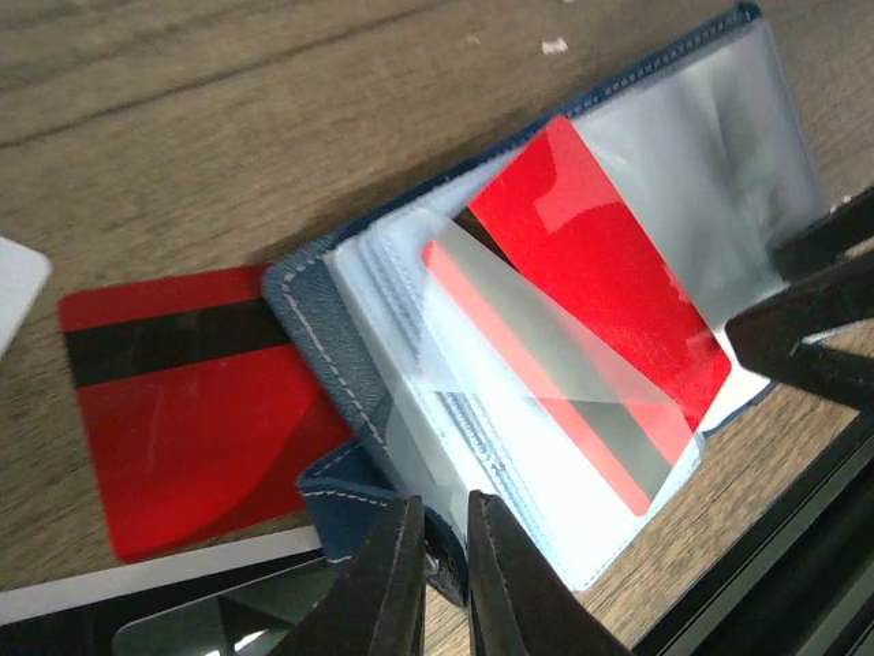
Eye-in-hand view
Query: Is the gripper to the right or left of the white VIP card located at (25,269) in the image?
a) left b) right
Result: b
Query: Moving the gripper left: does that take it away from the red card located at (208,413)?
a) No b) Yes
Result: a
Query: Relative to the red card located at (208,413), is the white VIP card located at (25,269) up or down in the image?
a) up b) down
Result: a
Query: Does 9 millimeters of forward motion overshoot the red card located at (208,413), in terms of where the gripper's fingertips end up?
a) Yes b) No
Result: b
